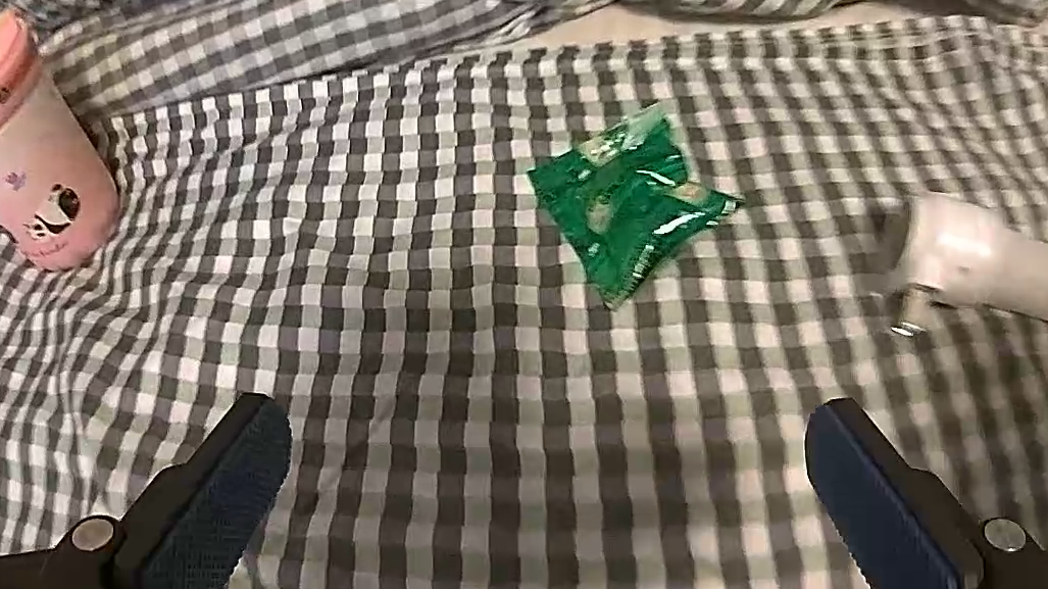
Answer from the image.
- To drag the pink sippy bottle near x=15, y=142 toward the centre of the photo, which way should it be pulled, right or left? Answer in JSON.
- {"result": "right"}
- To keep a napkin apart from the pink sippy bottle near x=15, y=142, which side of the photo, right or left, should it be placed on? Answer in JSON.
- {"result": "right"}
